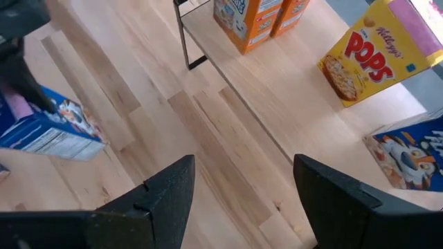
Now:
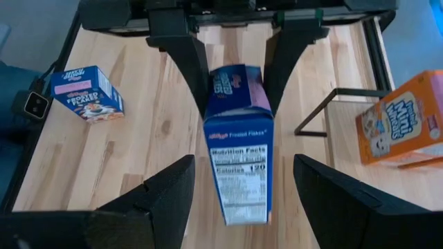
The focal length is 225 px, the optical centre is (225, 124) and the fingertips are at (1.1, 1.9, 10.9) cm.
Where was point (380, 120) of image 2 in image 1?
[226, 5]
